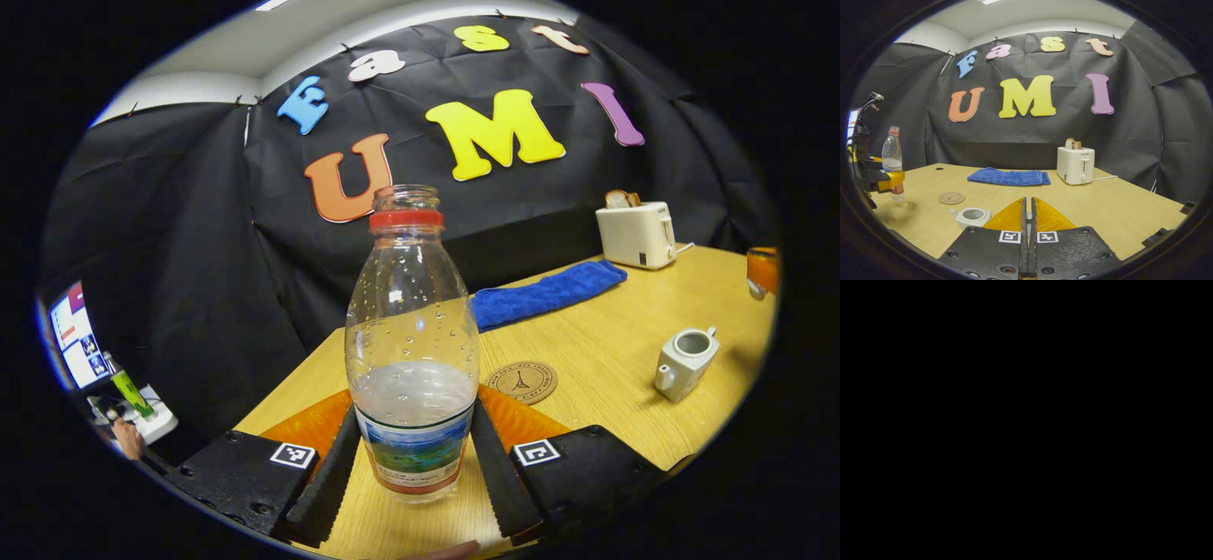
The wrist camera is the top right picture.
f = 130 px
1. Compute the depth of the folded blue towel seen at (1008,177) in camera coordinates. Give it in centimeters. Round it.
Roughly 57 cm
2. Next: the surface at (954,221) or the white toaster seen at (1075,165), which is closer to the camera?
The surface at (954,221)
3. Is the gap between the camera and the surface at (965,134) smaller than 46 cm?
Nope
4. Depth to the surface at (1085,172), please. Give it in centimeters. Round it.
Roughly 47 cm
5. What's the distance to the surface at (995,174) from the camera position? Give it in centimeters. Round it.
Roughly 60 cm
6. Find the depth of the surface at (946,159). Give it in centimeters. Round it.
Roughly 93 cm
